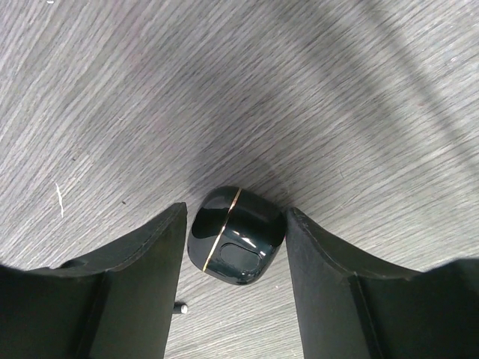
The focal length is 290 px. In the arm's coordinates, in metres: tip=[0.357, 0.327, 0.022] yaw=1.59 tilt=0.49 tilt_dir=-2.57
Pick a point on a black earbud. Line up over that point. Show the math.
Black earbud: pixel (238, 228)
Spot straight below the gripper: (235, 214)
Offset right in the picture ≈ 0.005 m
Offset up in the picture ≈ 0.001 m
Picture right, in the arm's axes = (cos(yaw), sin(yaw)) = (cos(1.59), sin(1.59)) = (-0.019, 1.000)
Picture up, in the arm's axes = (-sin(yaw), cos(yaw)) = (-1.000, -0.019)
Move = offset right * picture right + offset up * picture up = 0.005 * (-0.019, 1.000) + 0.001 * (-1.000, -0.019) = (-0.001, 0.005) m
New position = tip + move = (0.357, 0.327) + (-0.001, 0.005) = (0.356, 0.332) m
Length of the move = sqrt((-0.001)^2 + 0.005^2) = 0.005 m
Lined up before the move (within 0.02 m)? 0.005 < 0.02, so yes
